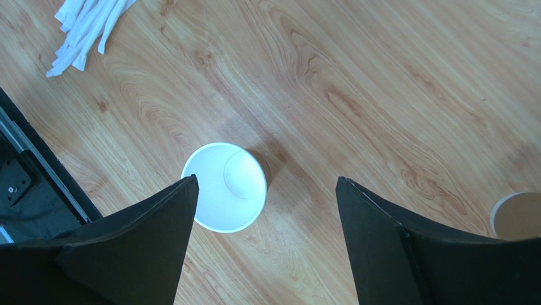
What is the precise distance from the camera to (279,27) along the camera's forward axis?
332 mm

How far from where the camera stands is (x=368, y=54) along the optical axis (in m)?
0.313

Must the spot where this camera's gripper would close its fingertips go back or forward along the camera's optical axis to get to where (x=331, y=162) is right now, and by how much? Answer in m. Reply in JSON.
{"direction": "forward", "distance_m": 0.182}

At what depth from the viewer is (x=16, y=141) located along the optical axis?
43.3cm

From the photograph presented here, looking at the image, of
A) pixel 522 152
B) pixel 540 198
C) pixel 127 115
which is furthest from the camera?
pixel 127 115

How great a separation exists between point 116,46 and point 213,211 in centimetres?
27.7

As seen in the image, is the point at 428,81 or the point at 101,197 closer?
the point at 428,81

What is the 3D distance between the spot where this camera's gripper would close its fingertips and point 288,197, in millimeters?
202

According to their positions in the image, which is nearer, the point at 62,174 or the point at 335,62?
the point at 335,62

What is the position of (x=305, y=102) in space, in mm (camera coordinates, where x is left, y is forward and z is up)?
(-46, 333, 58)

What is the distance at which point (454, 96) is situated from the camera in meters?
0.298

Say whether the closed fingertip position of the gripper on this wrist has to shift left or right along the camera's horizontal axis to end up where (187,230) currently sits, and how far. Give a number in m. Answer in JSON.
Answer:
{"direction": "left", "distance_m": 0.038}

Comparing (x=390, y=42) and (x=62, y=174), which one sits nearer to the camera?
(x=390, y=42)

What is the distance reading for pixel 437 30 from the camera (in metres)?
0.296

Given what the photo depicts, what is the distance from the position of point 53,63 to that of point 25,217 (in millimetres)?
248

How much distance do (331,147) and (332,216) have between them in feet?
0.279

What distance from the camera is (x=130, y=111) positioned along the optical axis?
0.385m

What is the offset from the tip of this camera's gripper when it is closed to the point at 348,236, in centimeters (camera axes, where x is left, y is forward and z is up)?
(-3.9, -2.1, -2.3)

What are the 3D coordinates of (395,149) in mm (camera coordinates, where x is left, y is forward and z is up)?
(-148, 315, 1)

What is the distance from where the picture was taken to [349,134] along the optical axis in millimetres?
324

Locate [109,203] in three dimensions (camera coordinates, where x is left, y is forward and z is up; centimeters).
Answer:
(23.4, 40.3, -7.8)

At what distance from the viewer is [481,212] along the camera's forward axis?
0.985ft

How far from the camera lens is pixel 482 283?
0.172 feet

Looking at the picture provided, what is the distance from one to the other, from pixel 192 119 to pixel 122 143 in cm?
11.4

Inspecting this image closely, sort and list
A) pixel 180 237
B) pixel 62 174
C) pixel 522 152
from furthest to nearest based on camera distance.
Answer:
pixel 62 174 > pixel 522 152 > pixel 180 237

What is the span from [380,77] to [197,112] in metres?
0.230

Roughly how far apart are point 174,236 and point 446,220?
31.3 centimetres
